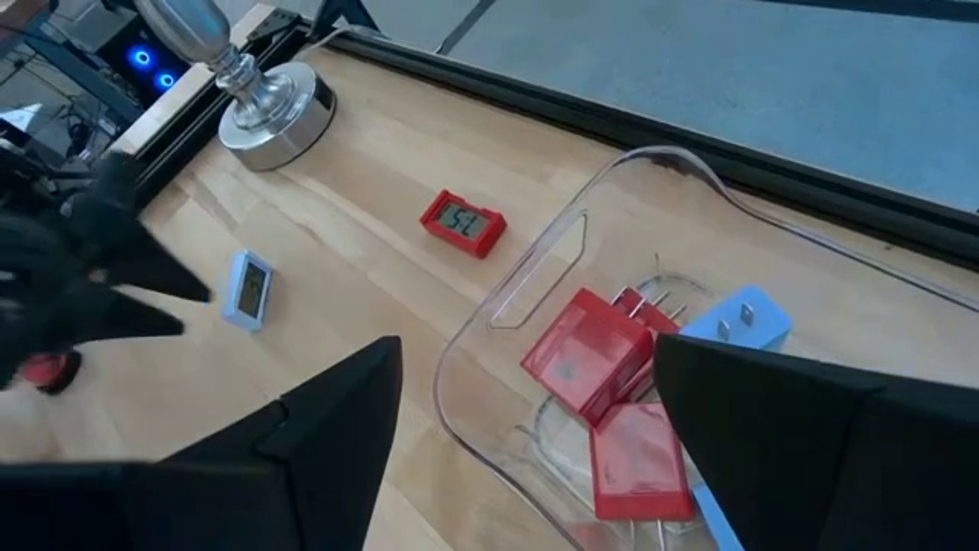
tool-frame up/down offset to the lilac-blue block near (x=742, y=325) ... down: 4.9 cm
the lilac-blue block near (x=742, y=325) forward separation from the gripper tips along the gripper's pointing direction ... 11.4 cm
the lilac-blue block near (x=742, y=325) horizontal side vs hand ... right
